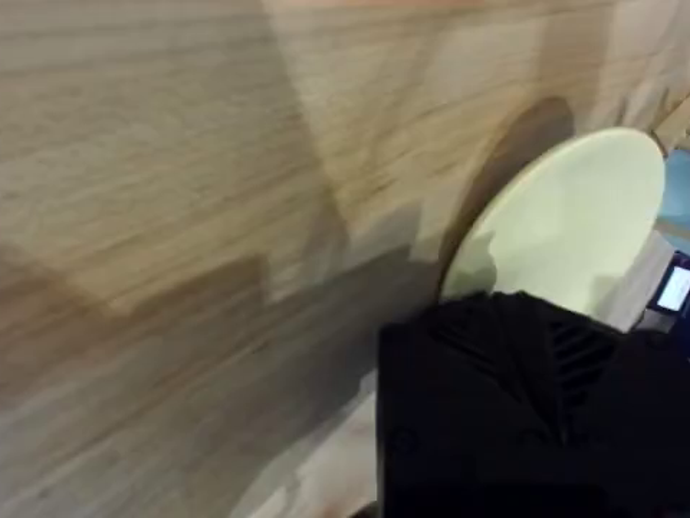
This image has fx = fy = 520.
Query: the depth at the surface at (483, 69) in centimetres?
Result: 15.1 centimetres
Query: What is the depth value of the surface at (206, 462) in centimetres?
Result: 12.9 centimetres
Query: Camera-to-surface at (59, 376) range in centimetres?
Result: 8.9 centimetres
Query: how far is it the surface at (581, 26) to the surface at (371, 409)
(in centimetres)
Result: 16.1 centimetres
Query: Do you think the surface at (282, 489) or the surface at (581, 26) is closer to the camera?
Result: the surface at (282, 489)
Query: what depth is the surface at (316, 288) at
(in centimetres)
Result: 13.4 centimetres
